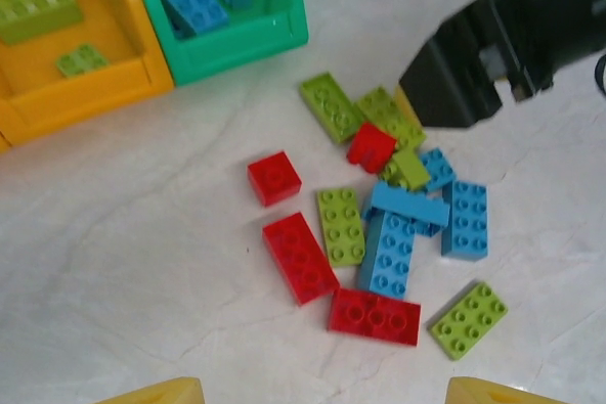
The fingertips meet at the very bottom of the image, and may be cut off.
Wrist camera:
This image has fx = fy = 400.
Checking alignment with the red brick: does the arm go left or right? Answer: right
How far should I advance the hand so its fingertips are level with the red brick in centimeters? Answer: 17.2 cm
